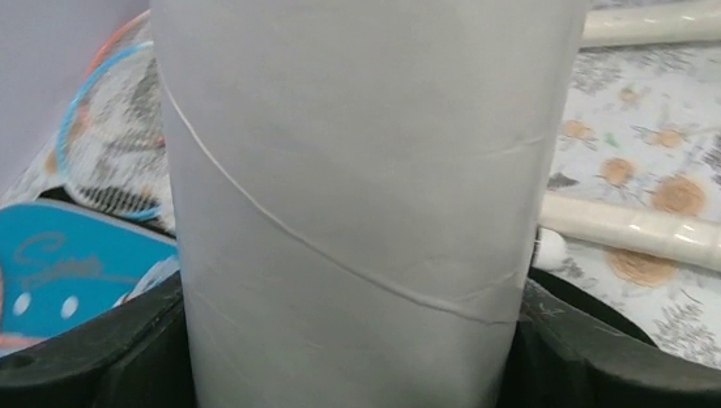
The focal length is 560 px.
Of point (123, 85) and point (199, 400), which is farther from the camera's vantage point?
point (123, 85)

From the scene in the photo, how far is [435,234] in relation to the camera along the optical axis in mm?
69

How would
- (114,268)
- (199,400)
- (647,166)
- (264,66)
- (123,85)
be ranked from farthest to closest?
(123,85), (114,268), (647,166), (199,400), (264,66)

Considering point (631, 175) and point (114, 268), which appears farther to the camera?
point (114, 268)

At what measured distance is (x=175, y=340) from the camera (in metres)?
0.096

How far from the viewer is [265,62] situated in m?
0.060

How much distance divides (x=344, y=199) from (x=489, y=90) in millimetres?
21

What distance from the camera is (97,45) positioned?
65.6 cm

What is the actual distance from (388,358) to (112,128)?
0.598 meters

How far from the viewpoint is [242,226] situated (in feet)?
0.231

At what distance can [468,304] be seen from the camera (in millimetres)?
76

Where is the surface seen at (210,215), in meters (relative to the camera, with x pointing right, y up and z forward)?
(-0.019, -0.001, 0.073)

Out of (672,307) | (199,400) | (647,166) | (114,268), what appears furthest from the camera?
(114,268)

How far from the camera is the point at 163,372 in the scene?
91 millimetres

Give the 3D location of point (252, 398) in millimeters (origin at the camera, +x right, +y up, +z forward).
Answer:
(-16, -28, 83)

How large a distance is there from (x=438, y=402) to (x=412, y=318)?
0.057 feet

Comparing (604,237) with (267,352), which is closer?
(267,352)

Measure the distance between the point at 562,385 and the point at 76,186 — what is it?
60.4cm

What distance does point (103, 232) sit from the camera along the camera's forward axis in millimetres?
522

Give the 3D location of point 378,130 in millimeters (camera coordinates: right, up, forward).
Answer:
(2, 8, 62)

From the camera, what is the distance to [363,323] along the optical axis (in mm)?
73

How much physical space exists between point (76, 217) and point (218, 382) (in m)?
0.524

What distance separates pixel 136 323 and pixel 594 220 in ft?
0.996
